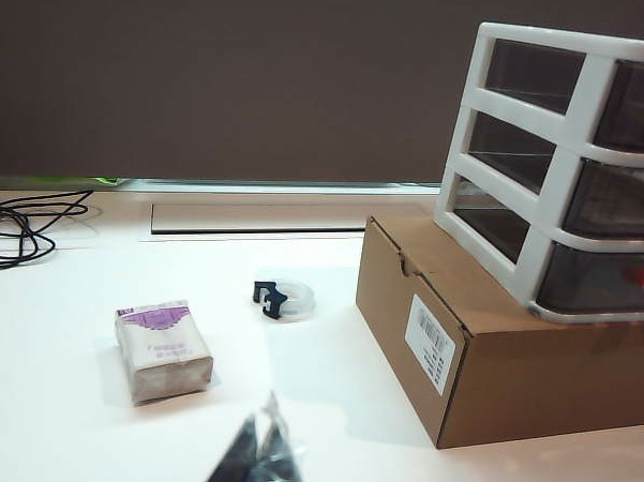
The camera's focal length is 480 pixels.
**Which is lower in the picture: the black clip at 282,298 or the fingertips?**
the fingertips

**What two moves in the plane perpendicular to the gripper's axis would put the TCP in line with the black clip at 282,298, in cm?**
1.8 centimeters to the left; 16.9 centimeters down

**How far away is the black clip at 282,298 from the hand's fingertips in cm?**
33.5 centimeters

